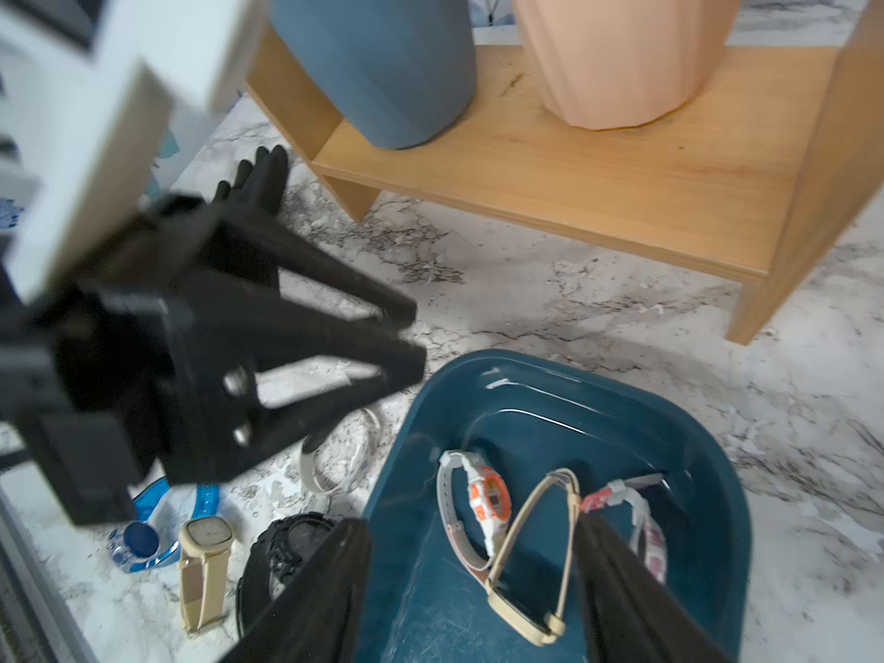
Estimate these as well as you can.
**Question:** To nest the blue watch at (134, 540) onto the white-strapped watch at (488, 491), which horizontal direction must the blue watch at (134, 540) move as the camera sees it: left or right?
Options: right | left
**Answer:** right

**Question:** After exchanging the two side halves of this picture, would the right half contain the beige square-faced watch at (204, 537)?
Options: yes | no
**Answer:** yes

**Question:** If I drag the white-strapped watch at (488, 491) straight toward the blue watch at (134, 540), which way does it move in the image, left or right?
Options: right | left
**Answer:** left

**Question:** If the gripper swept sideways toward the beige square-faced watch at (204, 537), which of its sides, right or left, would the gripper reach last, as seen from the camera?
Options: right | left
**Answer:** left

